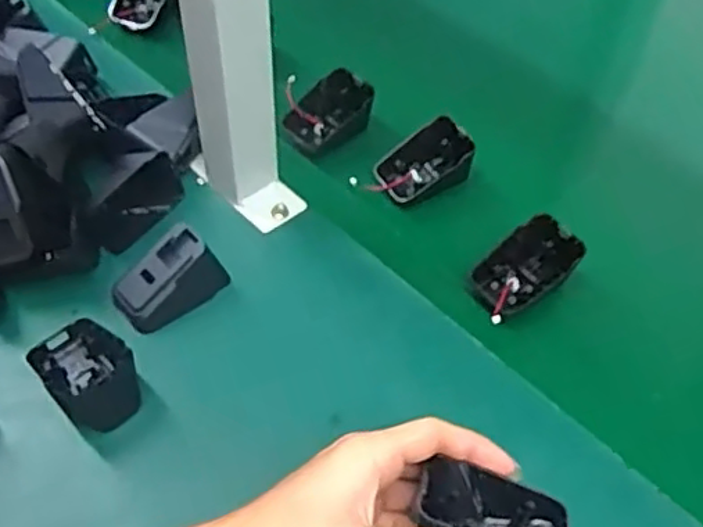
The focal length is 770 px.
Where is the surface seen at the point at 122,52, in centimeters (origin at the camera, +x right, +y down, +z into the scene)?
(-20.1, -18.5, 68.1)

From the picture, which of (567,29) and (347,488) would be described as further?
(567,29)

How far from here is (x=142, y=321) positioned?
48.9cm

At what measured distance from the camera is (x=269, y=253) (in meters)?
0.54

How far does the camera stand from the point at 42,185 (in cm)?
48.3

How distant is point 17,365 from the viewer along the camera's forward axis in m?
0.47

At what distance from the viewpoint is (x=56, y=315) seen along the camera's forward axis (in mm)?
495

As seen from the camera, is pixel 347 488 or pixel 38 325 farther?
pixel 38 325

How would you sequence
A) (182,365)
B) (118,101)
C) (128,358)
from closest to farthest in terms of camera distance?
(128,358) → (182,365) → (118,101)

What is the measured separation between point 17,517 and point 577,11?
0.68 metres

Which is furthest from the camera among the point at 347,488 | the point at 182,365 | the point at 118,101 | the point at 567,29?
the point at 567,29

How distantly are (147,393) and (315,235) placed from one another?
0.16m

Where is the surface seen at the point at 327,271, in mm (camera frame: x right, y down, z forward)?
(-16, 5, 527)

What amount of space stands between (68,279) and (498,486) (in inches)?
12.04

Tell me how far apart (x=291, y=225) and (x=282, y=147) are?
83 millimetres

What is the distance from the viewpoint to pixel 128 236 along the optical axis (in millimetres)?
542

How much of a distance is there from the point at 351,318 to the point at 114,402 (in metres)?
0.16

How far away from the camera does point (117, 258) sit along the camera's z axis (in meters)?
0.53

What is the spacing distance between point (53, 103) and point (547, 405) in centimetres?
36.8

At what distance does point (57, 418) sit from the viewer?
453mm

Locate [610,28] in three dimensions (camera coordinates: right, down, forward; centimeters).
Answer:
(26.5, -24.0, 78.8)

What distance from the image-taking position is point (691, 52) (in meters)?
0.77

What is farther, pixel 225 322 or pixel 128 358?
pixel 225 322
